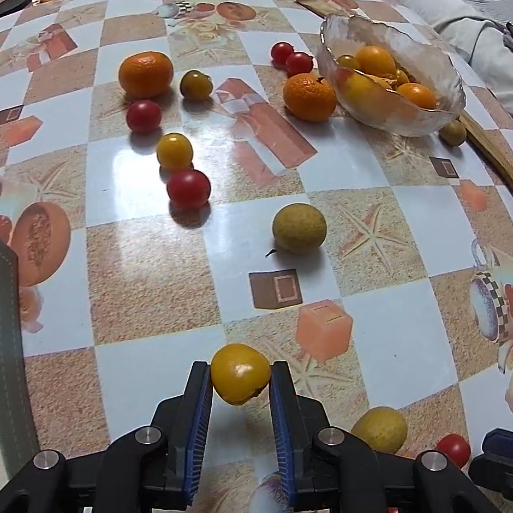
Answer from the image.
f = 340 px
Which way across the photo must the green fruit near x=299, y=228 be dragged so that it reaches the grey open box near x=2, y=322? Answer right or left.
Left.
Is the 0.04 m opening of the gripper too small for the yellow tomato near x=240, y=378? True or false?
False.
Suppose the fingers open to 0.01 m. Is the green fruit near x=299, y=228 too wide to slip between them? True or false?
True.
